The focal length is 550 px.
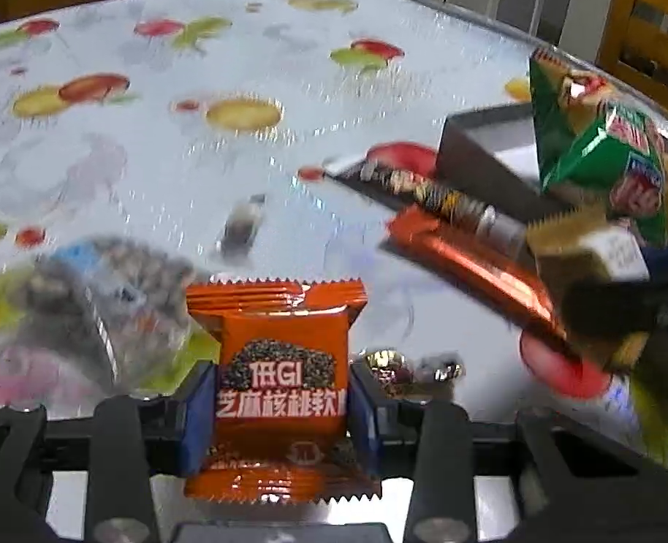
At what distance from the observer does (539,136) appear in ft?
1.076

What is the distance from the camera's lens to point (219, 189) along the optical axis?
314 mm

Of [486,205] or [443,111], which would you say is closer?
[486,205]

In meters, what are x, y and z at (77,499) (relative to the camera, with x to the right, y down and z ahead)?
(-0.090, 0.084, 0.167)

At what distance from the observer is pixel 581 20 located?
2.934 m

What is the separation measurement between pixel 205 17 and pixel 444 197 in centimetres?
40.8

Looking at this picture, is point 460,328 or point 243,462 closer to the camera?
point 243,462

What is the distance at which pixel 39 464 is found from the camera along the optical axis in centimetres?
7.8

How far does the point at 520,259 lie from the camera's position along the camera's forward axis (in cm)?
28.4

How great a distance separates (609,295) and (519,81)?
1.308ft

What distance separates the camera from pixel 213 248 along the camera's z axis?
0.275 m

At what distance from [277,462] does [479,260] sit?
16.9 centimetres

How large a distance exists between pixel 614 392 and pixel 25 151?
38.6 cm

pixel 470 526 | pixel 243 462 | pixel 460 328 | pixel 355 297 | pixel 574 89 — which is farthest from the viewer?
pixel 574 89

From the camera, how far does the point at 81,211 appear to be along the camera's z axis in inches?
11.23

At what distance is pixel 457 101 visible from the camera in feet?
1.455

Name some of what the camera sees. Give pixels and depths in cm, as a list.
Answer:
- desk (93, 166): 31.8 cm

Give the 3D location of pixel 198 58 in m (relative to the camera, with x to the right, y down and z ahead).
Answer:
(-0.122, -0.196, 0.460)
